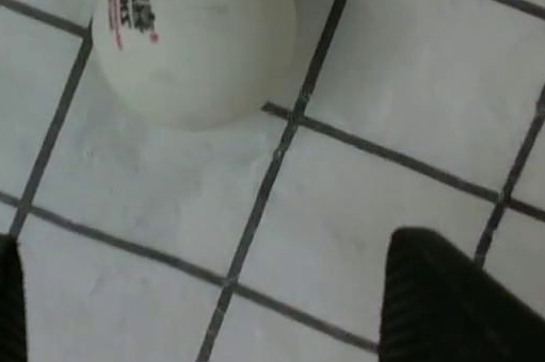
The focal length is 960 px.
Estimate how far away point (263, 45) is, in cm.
17.6
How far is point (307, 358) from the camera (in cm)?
21.0
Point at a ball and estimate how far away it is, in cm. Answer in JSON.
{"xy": [192, 27], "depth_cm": 17.1}
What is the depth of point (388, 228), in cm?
20.9
